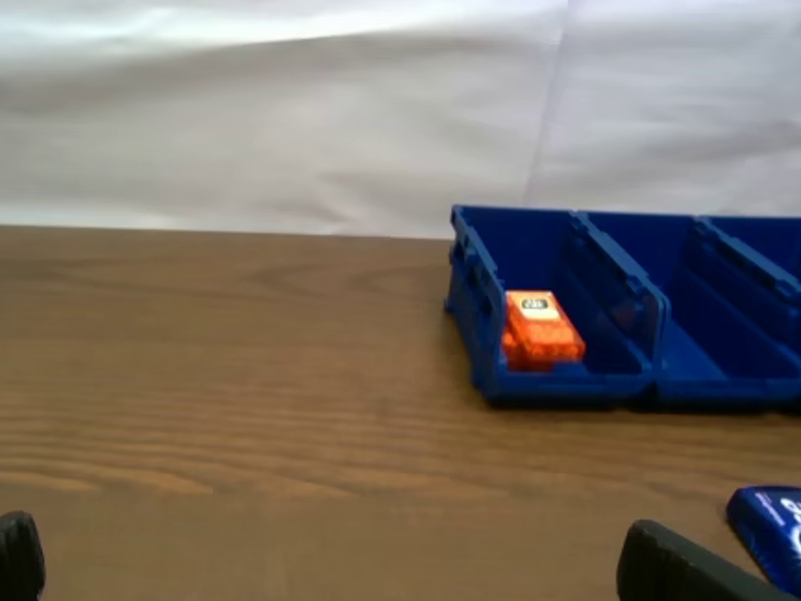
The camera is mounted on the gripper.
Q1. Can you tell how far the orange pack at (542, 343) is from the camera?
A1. About 37.7 cm.

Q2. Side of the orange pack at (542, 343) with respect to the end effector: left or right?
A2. Right.

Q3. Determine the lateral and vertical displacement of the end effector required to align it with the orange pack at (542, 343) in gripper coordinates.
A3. 12.4 cm right, 9.9 cm down.

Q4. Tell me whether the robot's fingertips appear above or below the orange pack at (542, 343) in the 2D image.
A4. Below.

